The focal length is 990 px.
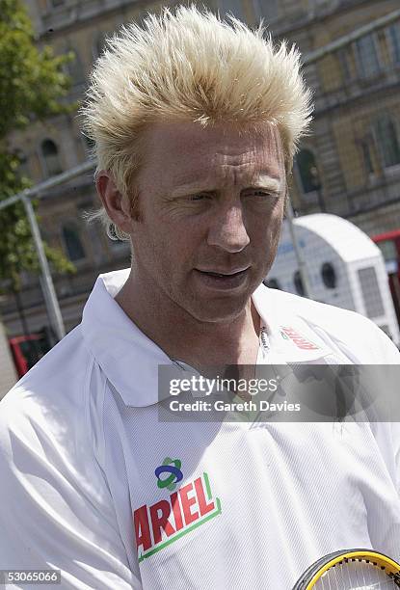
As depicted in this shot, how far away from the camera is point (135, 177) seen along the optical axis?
1.73 m

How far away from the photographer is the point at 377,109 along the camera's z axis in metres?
11.0

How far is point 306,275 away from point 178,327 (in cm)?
618

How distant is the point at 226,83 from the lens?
166 cm

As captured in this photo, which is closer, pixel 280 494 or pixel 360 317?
pixel 280 494

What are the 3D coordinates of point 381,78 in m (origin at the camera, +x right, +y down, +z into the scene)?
(2.07, -2.47, 11.27)

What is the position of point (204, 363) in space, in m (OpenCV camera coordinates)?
(0.01, 0.13, 1.88)

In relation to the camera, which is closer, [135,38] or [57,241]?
[135,38]

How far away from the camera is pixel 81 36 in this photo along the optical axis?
16891 millimetres

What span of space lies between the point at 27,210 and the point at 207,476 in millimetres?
7713

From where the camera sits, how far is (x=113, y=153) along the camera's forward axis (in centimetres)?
174

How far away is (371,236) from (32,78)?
9843 mm

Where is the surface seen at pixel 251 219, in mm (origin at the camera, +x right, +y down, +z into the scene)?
(88, -131, 1711)

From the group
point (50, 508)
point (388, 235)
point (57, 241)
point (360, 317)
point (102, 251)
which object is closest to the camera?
point (50, 508)

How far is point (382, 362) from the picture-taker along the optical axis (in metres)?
1.98

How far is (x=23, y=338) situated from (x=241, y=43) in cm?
990

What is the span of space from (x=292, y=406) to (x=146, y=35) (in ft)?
2.43

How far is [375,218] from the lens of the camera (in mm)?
13945

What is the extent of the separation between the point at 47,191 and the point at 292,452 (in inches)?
324

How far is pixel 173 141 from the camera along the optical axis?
166cm

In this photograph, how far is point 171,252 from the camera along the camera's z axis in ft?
5.67

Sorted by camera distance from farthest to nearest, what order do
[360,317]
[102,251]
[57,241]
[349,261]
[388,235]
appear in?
1. [57,241]
2. [102,251]
3. [388,235]
4. [349,261]
5. [360,317]
